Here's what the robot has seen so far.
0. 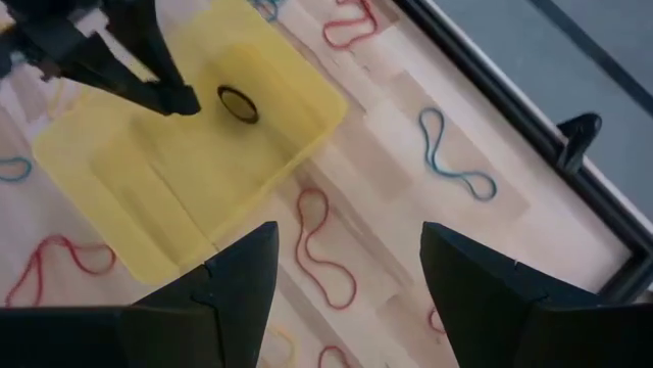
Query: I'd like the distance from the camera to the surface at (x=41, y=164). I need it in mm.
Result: approximately 299 millimeters
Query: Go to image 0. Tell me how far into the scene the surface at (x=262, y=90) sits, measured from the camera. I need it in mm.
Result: approximately 393 millimeters
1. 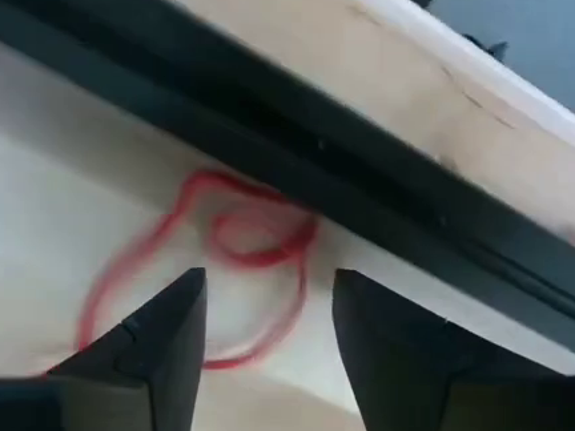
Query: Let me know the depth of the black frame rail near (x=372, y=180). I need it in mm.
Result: approximately 86 millimeters
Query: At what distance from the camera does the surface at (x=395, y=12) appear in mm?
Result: approximately 92 millimeters
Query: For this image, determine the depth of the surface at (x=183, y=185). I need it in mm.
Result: approximately 99 millimeters
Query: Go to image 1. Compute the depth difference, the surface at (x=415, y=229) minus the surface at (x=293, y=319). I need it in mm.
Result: approximately -24 millimeters
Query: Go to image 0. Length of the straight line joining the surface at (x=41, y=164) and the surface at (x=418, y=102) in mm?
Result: approximately 393 millimeters
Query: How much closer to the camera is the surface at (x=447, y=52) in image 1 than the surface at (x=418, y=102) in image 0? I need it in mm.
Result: 305 millimeters
